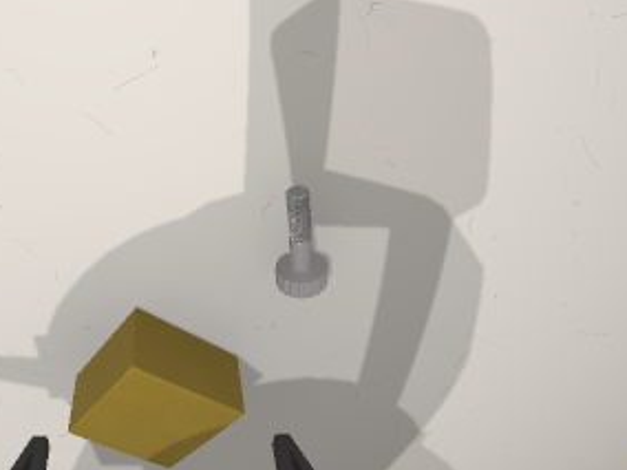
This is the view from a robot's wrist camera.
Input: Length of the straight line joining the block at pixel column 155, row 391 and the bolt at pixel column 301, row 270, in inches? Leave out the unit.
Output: 1.7
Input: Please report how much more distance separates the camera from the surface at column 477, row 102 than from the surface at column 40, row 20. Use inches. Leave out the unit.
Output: 1.3
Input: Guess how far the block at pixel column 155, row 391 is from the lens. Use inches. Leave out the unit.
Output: 4.1
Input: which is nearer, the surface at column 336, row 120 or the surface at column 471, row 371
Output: surface at column 336, row 120
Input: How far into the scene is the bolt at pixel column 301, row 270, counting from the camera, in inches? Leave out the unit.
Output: 4.3
